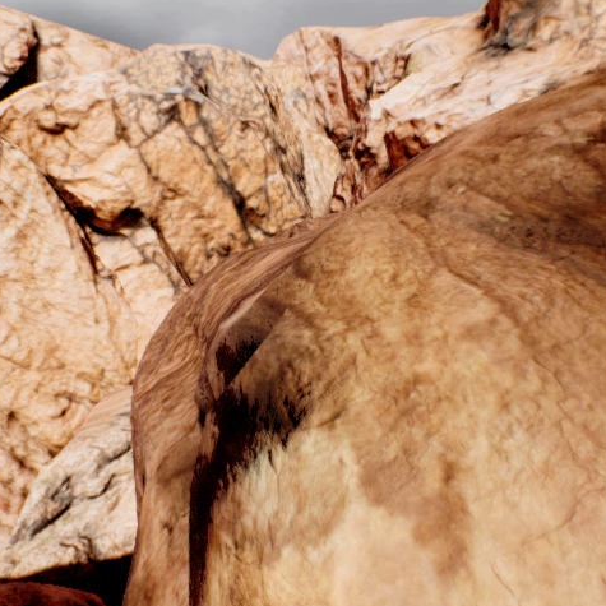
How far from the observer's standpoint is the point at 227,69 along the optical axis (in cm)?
3046

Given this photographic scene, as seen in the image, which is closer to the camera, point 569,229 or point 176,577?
point 569,229

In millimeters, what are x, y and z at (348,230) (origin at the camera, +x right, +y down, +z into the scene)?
(409, -665, 3644)

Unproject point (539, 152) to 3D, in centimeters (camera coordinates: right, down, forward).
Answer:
(235, -151, 404)

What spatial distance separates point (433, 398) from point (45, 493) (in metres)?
18.2

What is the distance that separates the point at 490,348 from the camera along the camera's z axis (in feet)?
7.14

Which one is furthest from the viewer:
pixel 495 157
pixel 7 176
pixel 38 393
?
pixel 7 176

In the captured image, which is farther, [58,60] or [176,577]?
[58,60]

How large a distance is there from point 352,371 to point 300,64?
50.6m

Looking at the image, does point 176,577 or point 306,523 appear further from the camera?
point 176,577

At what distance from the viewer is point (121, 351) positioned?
2321 cm

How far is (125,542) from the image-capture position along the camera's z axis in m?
16.7

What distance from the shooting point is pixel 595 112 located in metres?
3.87

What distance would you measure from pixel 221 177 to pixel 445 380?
2929cm

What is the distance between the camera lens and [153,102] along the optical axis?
26.5 meters

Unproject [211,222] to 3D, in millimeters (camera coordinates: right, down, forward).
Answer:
(-6738, -5956, 29333)

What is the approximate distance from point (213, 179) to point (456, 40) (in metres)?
24.2

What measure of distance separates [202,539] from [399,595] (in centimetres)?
125

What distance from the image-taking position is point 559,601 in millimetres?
1463

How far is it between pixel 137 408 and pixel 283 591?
6471 mm

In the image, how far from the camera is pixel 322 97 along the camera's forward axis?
43.9 metres

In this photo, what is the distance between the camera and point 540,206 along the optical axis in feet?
11.9

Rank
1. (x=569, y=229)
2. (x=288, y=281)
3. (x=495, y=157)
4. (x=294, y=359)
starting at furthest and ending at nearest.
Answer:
(x=495, y=157), (x=288, y=281), (x=569, y=229), (x=294, y=359)
